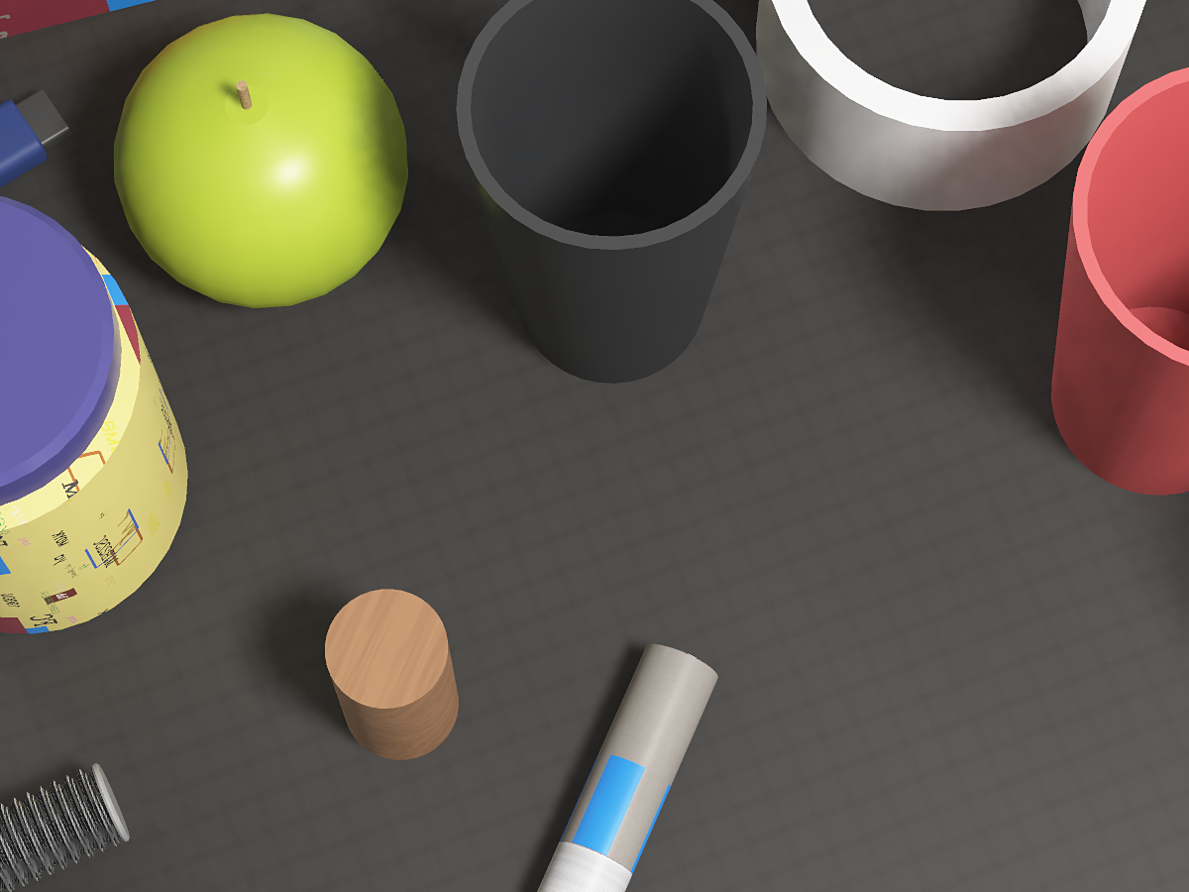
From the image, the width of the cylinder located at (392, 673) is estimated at 0.026 meters.
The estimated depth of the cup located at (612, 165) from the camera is 0.748 meters.
